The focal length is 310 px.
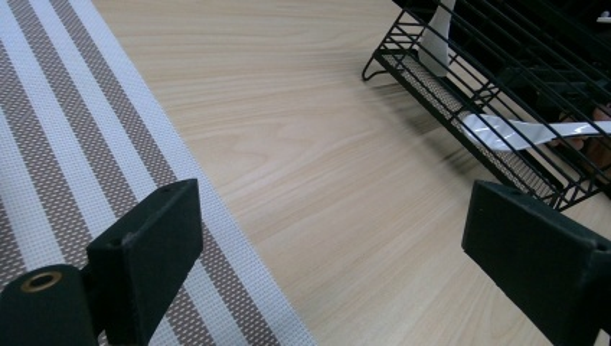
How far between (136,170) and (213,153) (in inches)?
1.71

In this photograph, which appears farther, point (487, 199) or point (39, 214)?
point (39, 214)

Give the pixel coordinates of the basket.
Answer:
[492, 94]

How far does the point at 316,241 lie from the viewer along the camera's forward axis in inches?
6.92

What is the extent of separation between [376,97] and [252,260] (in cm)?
21.9

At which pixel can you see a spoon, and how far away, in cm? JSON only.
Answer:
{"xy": [526, 130], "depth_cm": 25.4}

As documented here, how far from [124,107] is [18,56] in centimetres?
6.2

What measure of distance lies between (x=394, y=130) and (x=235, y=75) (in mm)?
146

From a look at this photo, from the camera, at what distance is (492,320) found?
18.8 centimetres

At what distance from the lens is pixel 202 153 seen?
183 mm

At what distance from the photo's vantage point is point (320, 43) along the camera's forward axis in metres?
0.335

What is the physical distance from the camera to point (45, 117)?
0.519ft

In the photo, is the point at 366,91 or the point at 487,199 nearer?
the point at 487,199

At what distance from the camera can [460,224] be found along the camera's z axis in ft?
0.770

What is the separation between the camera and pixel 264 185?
0.612 feet

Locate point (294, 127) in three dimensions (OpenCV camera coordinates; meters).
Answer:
(-0.007, -0.033, 0.230)

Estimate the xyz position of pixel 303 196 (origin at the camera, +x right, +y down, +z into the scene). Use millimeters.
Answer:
(0, 15, 192)

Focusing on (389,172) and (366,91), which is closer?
(389,172)

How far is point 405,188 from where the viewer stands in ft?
0.777
